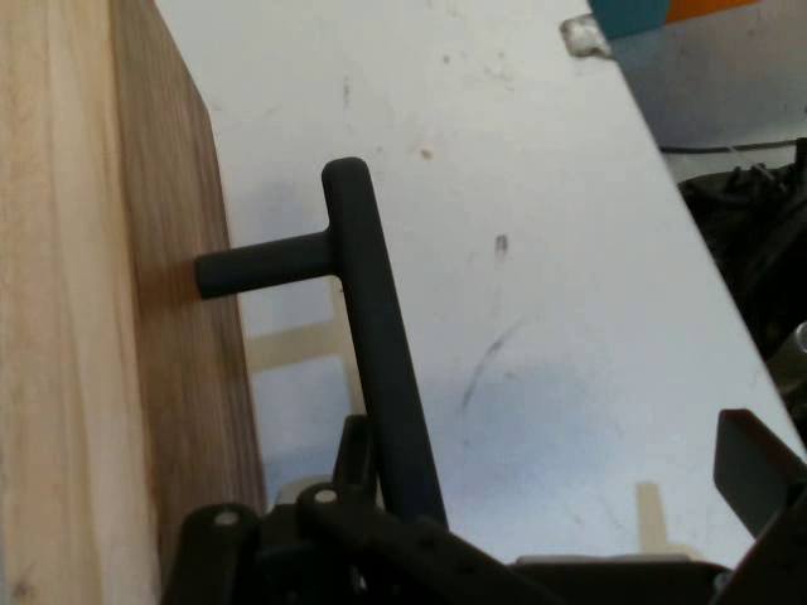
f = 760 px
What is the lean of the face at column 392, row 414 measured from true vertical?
76°
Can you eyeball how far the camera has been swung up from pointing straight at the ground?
22°
